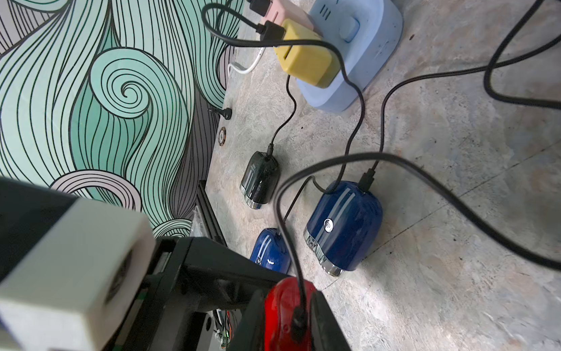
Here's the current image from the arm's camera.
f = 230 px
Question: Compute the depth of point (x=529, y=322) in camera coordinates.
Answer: 110 mm

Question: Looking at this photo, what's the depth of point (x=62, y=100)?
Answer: 429 mm

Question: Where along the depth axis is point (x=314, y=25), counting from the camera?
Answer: 208 mm

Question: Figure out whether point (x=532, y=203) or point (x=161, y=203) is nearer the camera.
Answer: point (x=532, y=203)

